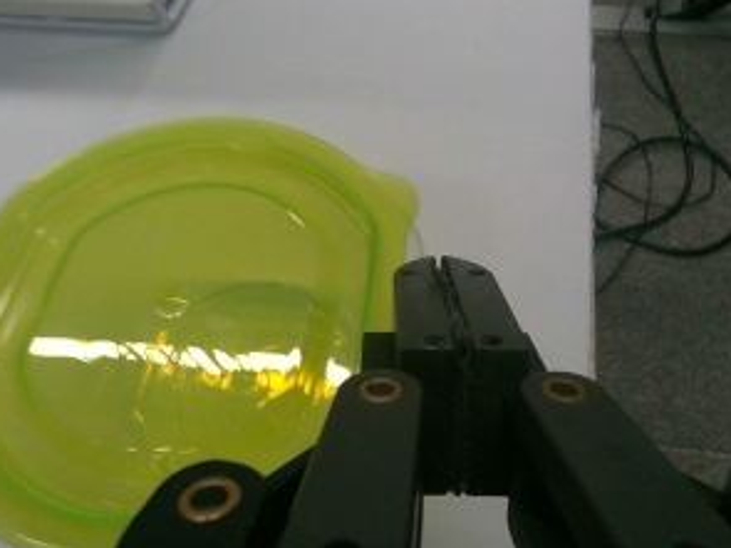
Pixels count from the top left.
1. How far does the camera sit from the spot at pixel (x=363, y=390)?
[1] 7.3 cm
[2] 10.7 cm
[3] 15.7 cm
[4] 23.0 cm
1
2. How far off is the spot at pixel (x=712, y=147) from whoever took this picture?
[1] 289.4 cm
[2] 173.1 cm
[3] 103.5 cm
3
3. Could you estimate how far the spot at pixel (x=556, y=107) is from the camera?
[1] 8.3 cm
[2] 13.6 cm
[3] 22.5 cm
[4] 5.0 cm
3
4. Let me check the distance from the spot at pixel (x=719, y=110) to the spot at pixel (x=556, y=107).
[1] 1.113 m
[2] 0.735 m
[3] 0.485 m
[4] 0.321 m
1
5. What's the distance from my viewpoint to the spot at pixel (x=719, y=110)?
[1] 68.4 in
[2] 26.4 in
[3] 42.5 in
3
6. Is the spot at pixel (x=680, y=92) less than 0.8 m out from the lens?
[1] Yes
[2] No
2
